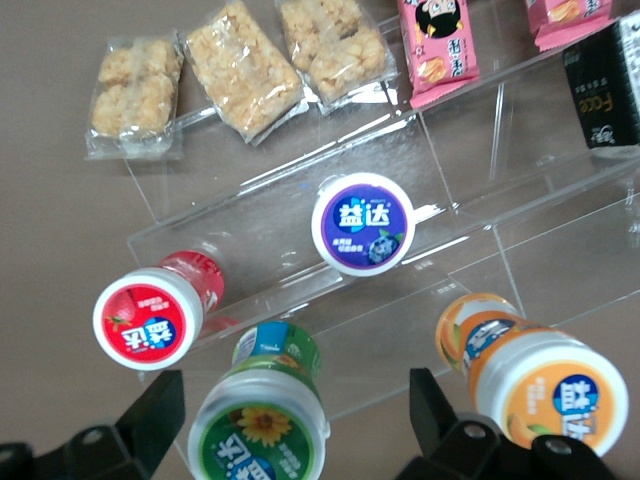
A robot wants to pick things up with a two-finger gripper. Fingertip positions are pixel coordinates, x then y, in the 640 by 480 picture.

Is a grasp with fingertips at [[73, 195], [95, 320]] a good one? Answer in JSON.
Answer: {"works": false, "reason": "misses"}

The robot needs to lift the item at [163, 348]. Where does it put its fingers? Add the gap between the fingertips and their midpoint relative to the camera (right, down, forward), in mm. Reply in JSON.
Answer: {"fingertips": [[124, 257], [206, 354]], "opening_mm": 77, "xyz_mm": [-97, 40, 234]}

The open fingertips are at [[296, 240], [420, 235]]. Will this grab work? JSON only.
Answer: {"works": true}

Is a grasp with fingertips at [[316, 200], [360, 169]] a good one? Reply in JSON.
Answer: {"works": false, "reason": "finger_hits_object"}

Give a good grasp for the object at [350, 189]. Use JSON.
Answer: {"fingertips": [[316, 270], [399, 170]]}

